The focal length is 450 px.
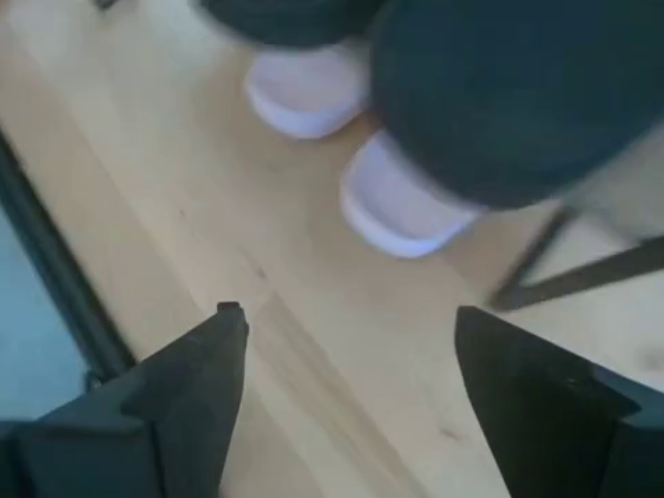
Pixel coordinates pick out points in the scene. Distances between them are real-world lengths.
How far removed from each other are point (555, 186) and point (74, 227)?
0.31 metres

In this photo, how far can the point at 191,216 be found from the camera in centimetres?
30.9

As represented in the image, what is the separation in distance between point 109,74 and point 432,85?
1.033 feet

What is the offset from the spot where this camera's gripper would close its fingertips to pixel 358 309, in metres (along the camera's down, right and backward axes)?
(0.020, 0.010, -0.173)

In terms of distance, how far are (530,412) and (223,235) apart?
0.25 metres

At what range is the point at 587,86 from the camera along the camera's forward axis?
0.12 metres

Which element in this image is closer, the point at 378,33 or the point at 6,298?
the point at 378,33

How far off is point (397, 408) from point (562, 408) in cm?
21.0

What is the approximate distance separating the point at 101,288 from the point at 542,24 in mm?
293

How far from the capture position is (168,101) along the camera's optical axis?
335 millimetres

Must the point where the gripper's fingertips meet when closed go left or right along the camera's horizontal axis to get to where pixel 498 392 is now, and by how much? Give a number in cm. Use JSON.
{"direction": "right", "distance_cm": 2.5}

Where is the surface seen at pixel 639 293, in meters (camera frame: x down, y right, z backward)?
(0.027, 0.185, -0.273)

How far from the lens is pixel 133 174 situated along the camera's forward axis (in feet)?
1.05

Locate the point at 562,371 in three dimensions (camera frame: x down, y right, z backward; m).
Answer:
(0.019, 0.036, -0.070)

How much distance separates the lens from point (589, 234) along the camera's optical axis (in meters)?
0.28

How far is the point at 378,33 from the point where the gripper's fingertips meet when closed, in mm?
83

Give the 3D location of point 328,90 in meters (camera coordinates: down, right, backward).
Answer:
(-0.105, -0.002, -0.294)

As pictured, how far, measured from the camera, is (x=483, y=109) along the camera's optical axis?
12.2 cm

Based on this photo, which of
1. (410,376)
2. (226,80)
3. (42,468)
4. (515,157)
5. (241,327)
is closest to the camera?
(42,468)

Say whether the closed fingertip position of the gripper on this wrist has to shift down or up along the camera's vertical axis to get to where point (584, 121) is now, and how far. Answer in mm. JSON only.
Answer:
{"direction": "up", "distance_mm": 52}

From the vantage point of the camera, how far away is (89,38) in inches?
14.04

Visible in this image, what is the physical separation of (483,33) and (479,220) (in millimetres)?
181

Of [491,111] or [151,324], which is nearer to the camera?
[491,111]

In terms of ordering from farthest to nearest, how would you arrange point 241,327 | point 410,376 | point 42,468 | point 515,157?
point 410,376, point 515,157, point 241,327, point 42,468

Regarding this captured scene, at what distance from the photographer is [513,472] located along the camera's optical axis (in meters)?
0.08

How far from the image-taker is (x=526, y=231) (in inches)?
11.35

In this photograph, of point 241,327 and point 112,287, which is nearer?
point 241,327
